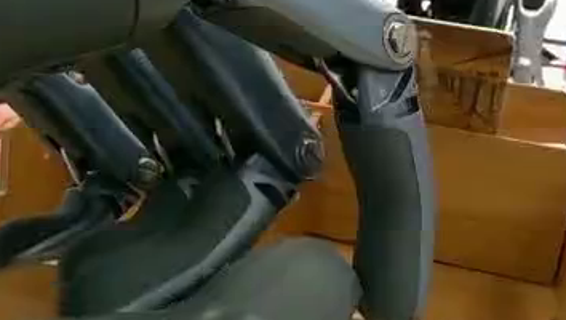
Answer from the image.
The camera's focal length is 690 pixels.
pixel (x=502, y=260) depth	0.240 m
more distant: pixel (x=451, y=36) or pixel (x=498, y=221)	pixel (x=498, y=221)
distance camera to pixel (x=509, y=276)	0.240 m
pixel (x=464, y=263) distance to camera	0.244 m
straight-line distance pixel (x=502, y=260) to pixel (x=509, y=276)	0.006 m
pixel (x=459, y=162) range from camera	0.237 m
